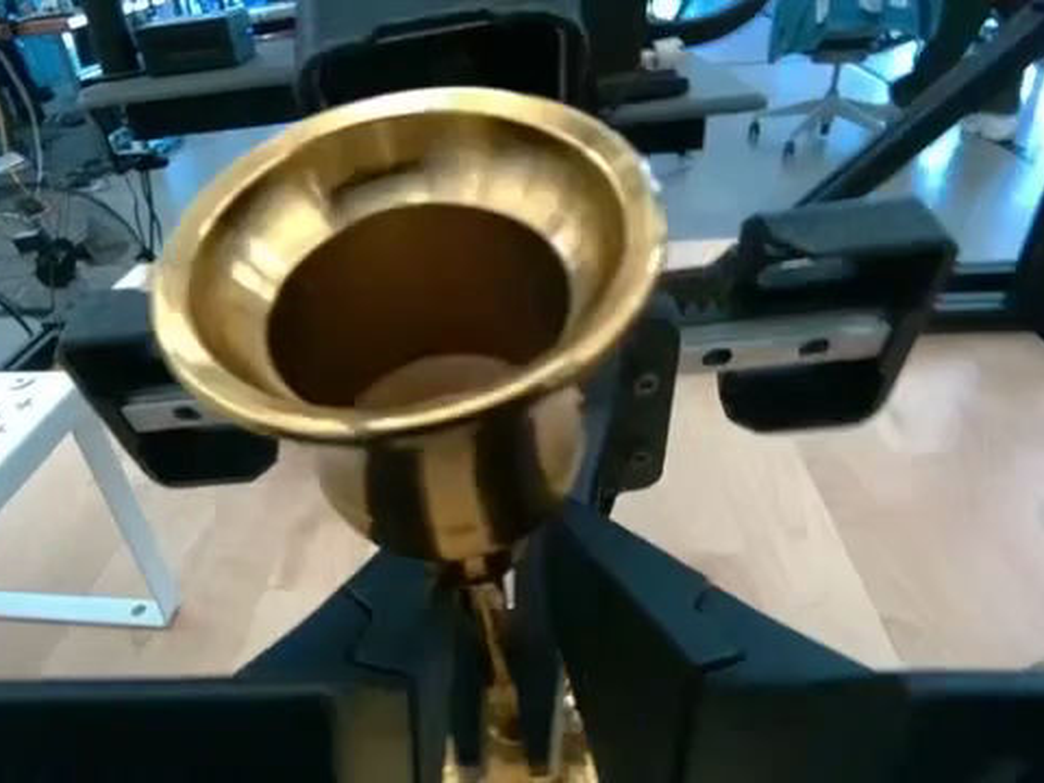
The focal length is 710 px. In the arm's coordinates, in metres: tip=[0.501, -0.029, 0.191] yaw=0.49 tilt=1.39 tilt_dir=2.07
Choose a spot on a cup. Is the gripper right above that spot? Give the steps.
Cup: at (405, 305)
Spot straight below the gripper: (495, 521)
Error right in the picture: about -0.010 m
Error up in the picture: about -0.002 m
Picture right, in the arm's axes = (cos(yaw), sin(yaw)) = (cos(0.49), sin(0.49)) = (0.882, 0.471)
Picture up, in the arm's axes = (-sin(yaw), cos(yaw)) = (-0.471, 0.882)
Move = error right * picture right + error up * picture up = -0.010 * (0.882, 0.471) + (-0.002) * (-0.471, 0.882) = (-0.008, -0.006) m
Goal = tip + move = (0.501, -0.029) + (-0.008, -0.006) = (0.493, -0.035) m
Distance to move = sqrt((-0.008)^2 + (-0.006)^2) = 0.010 m
Lined up (within 0.02 m)? 0.010 < 0.02, so yes
